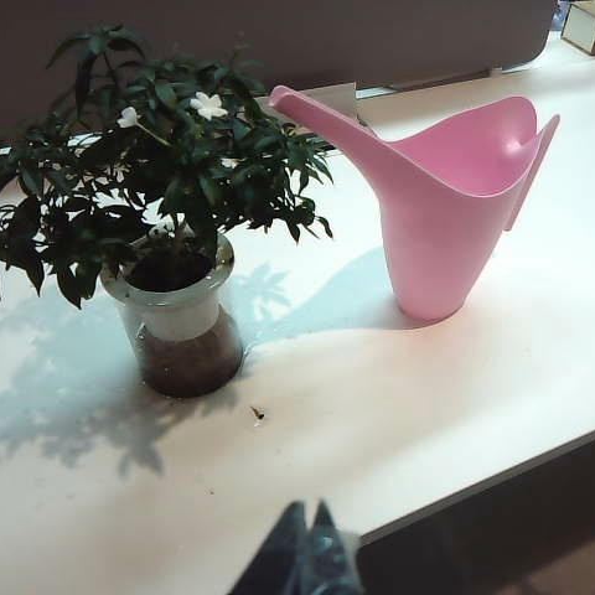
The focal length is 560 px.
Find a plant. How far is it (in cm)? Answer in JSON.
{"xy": [150, 143], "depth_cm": 36.2}
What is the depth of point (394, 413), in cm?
55.3
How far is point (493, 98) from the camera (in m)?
1.05
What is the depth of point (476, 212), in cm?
48.9
